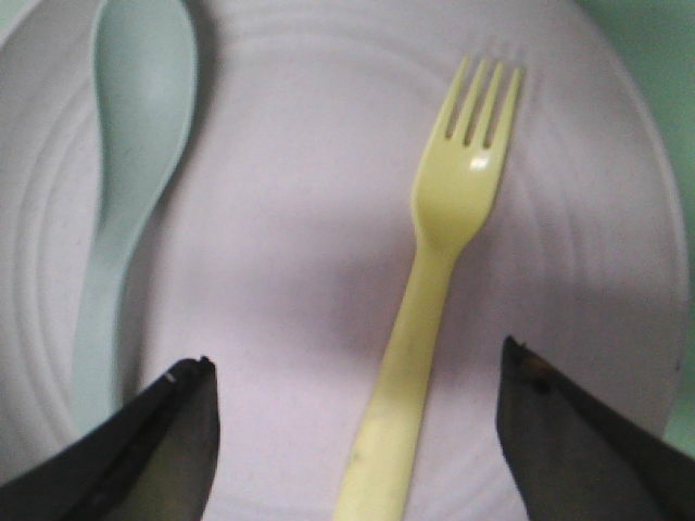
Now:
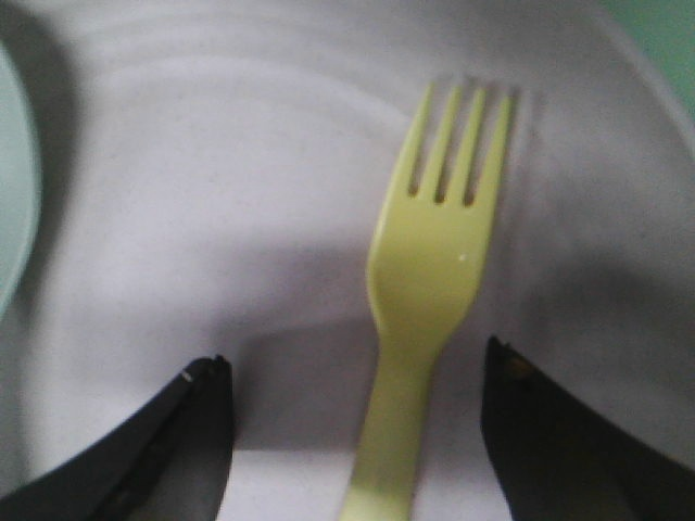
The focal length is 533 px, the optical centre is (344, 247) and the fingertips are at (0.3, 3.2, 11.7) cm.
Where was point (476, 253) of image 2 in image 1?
[491, 182]
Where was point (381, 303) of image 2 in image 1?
[420, 213]
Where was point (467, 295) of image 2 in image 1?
[482, 212]
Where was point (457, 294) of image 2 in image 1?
[476, 210]
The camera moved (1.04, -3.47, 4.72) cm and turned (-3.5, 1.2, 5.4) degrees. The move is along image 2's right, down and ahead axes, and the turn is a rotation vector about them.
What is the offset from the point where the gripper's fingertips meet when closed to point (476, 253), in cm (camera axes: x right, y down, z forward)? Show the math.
Match in image 1: (491, 182)
Lens distortion: small
Corrected for the turn = (491, 182) rotated by (3.5, -1.2, -5.4) degrees = (472, 136)
Shift in y = 136 - 253 = -117 px
Pixels from centre = 136 - 247 = -111 px
Depth = (focal length * move down - pixels from centre * move ahead) / shift = (533 * (-3.47) - (-111) * 4.72) / (-117) = (-1849.51 - (-523.92)) / (-117) = -1325.59 / (-117) = 11.3 cm
Right of the camera = (x - centre x) * depth / focal length = (476 - 344) * 11.3 / 533 = 2.8 cm
Down from the camera = (y - centre y) * depth / focal length = (253 - 247) * 11.3 / 533 = 0.1 cm
From the fingertips = (right, down, depth) - fingertips = (2.8, 0.1, 11.3) - (0.3, 3.2, 11.7) = (2.5, -3.1, -0.4) cm
Would closing now pinch that exact spot? no
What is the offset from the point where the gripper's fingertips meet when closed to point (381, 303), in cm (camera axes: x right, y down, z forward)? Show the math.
Match in image 1: (420, 213)
Lens distortion: small
Corrected for the turn = (420, 213) rotated by (3.5, -1.2, -5.4) degrees = (404, 174)
Shift in y = 174 - 303 = -129 px
Pixels from centre = 174 - 247 = -73 px
Depth = (focal length * move down - pixels from centre * move ahead) / shift = (533 * (-3.47) - (-73) * 4.72) / (-129) = (-1849.51 - (-344.56)) / (-129) = -1504.95 / (-129) = 11.7 cm
Right of the camera = (x - centre x) * depth / focal length = (381 - 344) * 11.7 / 533 = 0.8 cm
Down from the camera = (y - centre y) * depth / focal length = (303 - 247) * 11.7 / 533 = 1.2 cm
From the fingertips = (right, down, depth) - fingertips = (0.8, 1.2, 11.7) - (0.3, 3.2, 11.7) = (0.5, -2.0, 0.0) cm
Would closing now pinch that exact spot? no
